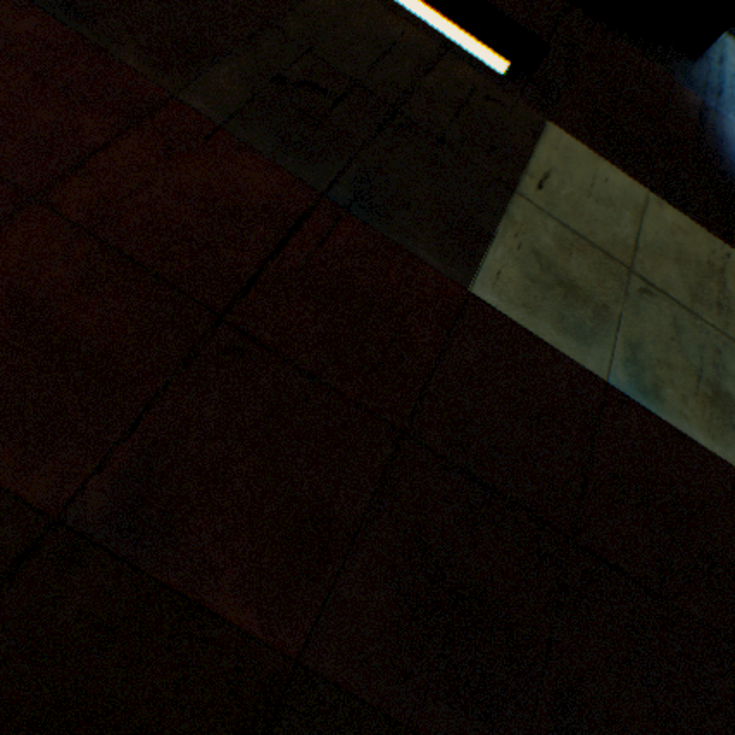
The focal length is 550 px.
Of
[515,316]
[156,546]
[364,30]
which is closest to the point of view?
[156,546]

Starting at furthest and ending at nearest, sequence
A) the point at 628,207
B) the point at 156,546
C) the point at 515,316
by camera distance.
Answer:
the point at 628,207 → the point at 515,316 → the point at 156,546

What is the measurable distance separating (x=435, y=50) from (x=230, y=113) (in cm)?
284

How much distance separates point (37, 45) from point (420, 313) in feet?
12.2

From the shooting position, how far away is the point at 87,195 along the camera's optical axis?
388 cm

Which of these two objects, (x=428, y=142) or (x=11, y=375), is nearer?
(x=11, y=375)

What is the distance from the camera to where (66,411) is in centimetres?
334

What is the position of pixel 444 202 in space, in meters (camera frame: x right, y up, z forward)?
(0.74, 1.58, 5.09)

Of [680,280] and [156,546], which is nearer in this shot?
[156,546]

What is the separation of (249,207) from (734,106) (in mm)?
8424

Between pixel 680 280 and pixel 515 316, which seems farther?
pixel 680 280

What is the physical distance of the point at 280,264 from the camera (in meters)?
4.21

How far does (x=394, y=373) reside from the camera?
4196 mm

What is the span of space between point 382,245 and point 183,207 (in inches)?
63.3

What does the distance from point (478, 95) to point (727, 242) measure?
3598mm

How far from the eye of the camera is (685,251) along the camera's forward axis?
6.16 metres

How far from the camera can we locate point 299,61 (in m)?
5.16

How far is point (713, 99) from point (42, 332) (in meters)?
9.65

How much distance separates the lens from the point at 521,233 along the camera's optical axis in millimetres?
5299

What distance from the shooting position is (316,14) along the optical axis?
18.1 feet

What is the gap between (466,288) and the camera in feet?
15.7

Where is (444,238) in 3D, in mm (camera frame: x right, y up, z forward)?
(705, 1187, 4909)

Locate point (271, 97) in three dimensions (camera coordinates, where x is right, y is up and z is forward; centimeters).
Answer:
(-88, 249, 485)
